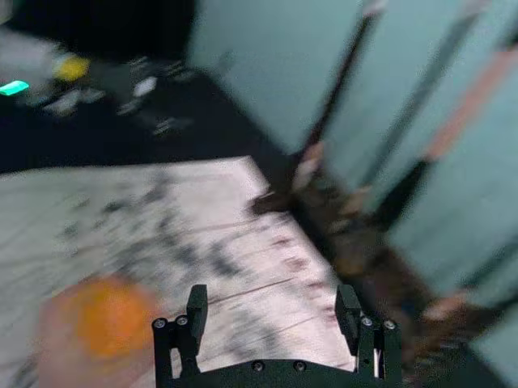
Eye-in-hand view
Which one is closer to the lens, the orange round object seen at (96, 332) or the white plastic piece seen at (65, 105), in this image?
the orange round object

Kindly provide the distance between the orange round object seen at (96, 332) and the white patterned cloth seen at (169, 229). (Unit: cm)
roughly 14.4 cm

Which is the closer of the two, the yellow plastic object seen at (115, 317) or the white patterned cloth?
the yellow plastic object

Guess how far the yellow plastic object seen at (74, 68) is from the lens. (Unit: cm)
roughly 33.9 cm

